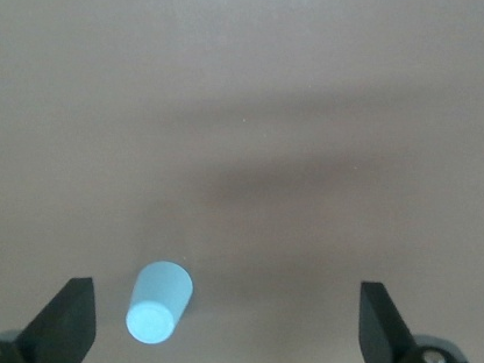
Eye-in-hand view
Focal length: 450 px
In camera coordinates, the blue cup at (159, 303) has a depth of 0.52 m.
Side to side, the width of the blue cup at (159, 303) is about 0.07 m.
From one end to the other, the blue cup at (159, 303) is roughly 0.10 m.
